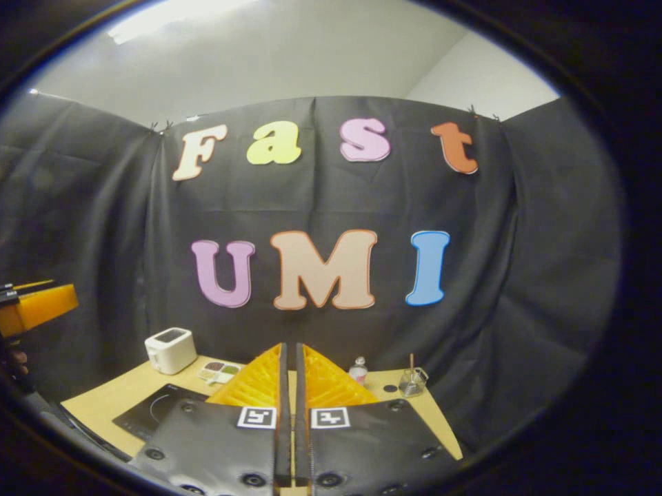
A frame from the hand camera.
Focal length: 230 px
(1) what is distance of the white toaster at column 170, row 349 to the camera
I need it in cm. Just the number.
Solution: 56.4
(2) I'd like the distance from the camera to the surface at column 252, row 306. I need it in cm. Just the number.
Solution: 78.6
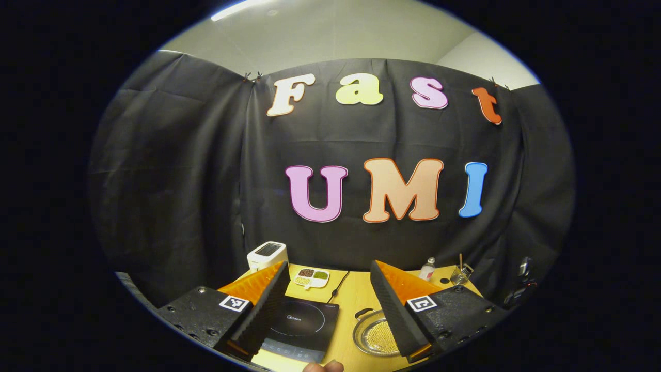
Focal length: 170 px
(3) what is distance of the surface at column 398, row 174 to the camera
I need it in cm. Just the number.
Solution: 63.5
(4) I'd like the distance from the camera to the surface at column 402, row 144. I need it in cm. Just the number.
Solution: 62.0
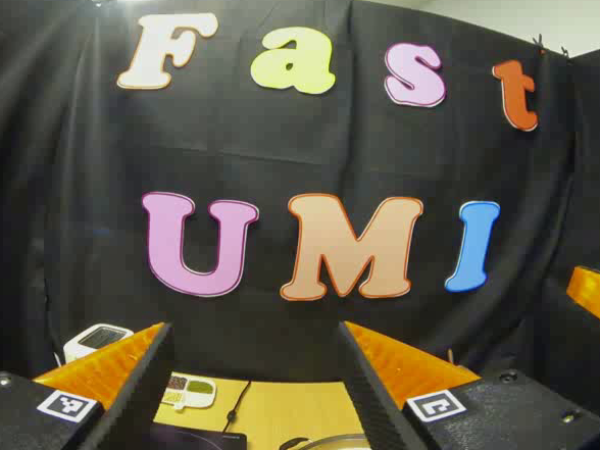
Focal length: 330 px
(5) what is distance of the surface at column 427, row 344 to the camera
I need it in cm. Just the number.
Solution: 88.6
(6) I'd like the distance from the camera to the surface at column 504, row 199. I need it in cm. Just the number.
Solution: 85.4
